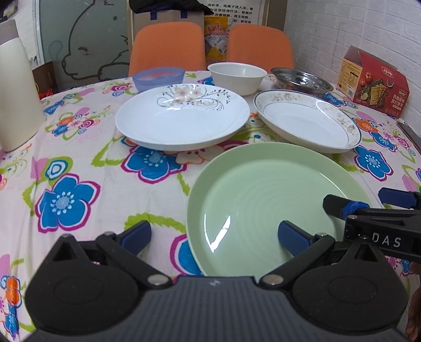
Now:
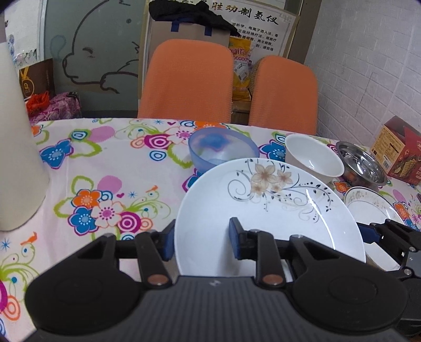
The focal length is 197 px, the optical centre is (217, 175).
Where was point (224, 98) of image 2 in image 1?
[198, 65]
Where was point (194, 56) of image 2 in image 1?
[168, 35]
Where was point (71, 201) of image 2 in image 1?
[57, 123]
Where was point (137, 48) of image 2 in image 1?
[126, 40]
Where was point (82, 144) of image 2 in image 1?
[71, 99]
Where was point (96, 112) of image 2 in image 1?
hidden
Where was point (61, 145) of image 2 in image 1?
[56, 104]
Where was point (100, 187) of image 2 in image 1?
[76, 113]
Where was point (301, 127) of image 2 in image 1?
hidden
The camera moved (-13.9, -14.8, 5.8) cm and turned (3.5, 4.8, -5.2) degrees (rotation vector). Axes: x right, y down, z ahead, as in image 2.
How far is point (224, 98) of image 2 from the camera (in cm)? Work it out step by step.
In image 1: (198, 65)
Lens distortion: too large to triangulate
Estimated depth ≈ 74.6 cm
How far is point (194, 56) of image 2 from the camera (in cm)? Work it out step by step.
In image 1: (168, 35)
Lens distortion: too large to triangulate
Estimated depth ≈ 68.2 cm
